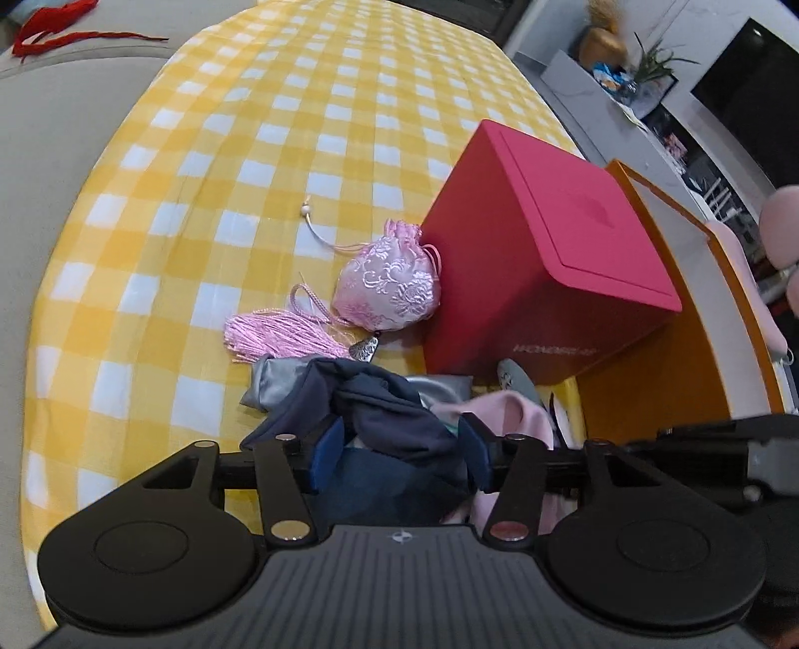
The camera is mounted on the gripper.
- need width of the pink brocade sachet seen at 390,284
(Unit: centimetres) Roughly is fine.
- 7 cm
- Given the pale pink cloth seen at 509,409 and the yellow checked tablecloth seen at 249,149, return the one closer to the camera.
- the pale pink cloth
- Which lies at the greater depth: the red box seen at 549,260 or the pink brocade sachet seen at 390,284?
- the pink brocade sachet
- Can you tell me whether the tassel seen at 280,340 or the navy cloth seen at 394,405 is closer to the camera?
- the navy cloth
